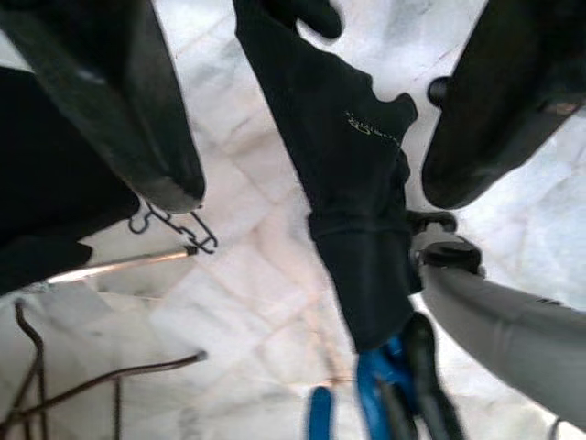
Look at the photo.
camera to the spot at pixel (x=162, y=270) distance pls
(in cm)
About 96.1 centimetres
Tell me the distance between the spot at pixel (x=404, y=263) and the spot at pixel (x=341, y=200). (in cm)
About 6.0 centimetres
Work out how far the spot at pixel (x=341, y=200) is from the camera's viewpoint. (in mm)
About 178 millimetres
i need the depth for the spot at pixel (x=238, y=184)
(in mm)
About 887 millimetres
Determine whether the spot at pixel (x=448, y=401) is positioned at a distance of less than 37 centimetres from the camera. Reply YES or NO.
YES
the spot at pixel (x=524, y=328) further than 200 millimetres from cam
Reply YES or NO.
YES
